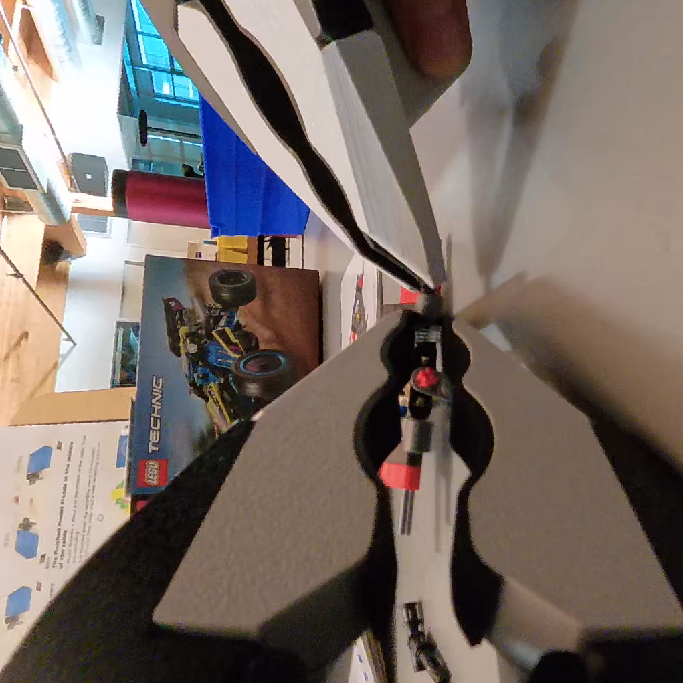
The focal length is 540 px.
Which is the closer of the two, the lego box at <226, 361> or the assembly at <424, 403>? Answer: assembly
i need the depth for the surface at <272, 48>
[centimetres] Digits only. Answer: 13.6
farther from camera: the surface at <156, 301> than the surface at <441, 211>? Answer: Yes
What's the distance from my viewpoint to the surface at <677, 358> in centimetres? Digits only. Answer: 8.3
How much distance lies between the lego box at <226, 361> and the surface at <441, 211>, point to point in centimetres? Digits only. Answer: 29.2
